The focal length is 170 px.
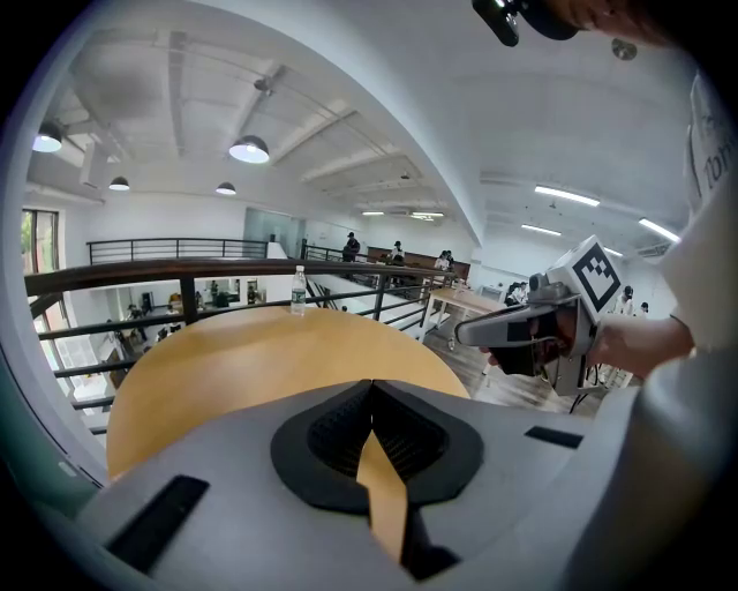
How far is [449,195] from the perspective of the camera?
219.0 cm

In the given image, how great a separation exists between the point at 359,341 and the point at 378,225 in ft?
20.414

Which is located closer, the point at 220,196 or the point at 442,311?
the point at 442,311

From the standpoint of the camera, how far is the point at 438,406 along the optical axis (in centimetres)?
6.7

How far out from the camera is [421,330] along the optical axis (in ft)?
7.315

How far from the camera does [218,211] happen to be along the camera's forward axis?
12.467 feet

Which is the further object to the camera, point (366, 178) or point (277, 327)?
point (366, 178)

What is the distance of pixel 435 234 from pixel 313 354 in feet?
20.050

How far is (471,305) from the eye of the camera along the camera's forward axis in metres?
1.748

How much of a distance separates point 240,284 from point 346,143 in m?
4.562

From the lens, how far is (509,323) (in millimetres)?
148

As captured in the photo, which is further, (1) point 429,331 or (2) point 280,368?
(1) point 429,331

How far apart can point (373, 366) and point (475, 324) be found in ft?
1.357

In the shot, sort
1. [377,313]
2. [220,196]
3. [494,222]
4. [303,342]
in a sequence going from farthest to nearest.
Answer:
[494,222]
[220,196]
[377,313]
[303,342]

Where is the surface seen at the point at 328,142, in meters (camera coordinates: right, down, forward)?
(-0.970, -3.547, 3.251)

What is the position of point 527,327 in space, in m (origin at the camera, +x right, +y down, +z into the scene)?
(0.158, 0.033, 0.137)

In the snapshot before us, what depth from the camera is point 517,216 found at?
414.8cm

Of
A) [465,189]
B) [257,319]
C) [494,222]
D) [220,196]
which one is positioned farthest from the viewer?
[494,222]

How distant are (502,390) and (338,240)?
6.485 m

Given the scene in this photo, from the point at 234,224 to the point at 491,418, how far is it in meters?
6.257

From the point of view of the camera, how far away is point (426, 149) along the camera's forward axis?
4.433ft

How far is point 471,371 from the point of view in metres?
1.819

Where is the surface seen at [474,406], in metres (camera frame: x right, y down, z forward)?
(0.046, 0.049, 0.062)
